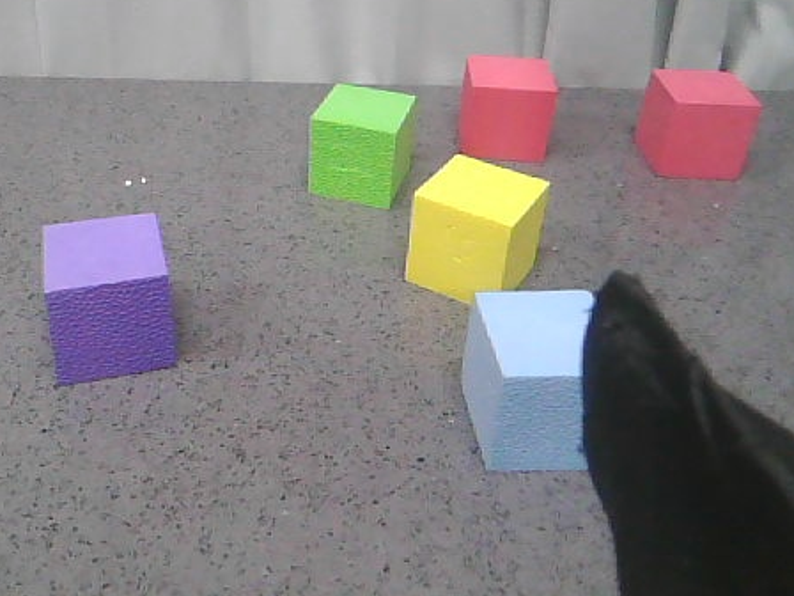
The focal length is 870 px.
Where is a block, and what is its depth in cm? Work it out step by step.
Position in the image: (105, 265)
Endpoints: (98, 218), (118, 375)
Size in the image = sqrt((118 - 98)^2 + (375 - 218)^2) = 158 px
True size: about 8.2 cm
Depth = focal length * true size / size in the image = 870 * 8.2 / 158 = 45.2 cm
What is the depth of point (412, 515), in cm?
38.1
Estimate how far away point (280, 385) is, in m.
0.45
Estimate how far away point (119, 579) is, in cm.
35.2
